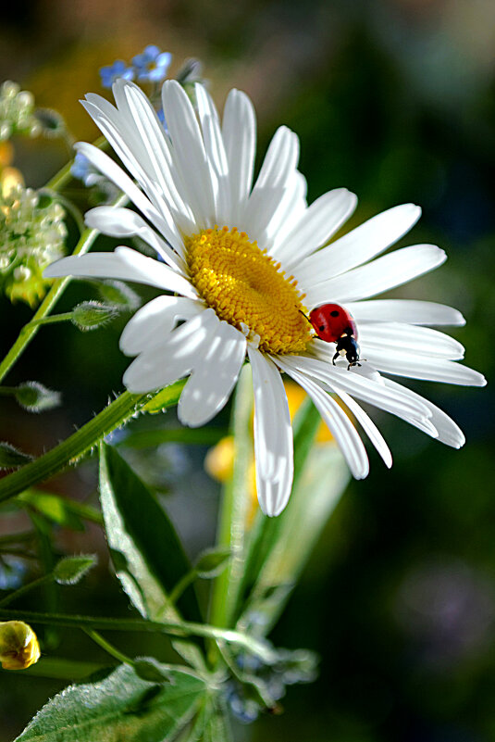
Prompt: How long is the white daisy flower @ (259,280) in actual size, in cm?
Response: approx. 5.4 cm

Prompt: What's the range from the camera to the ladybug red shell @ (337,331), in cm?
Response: approx. 12.5 cm

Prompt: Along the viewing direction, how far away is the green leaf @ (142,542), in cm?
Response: approx. 11.9 cm

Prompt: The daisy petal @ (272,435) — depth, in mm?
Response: approx. 106 mm

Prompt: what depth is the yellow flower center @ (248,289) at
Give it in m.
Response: approx. 0.127 m

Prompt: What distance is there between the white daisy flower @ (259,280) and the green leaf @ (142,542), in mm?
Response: approx. 32 mm

